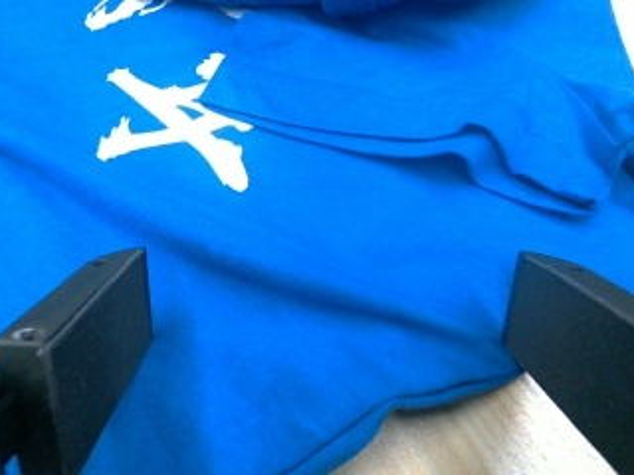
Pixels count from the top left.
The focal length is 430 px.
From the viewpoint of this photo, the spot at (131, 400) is 8.1 cm away.
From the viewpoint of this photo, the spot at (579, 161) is 11.0 cm away.
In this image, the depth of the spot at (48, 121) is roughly 11.6 cm.
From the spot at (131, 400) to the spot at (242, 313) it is 2.7 cm.
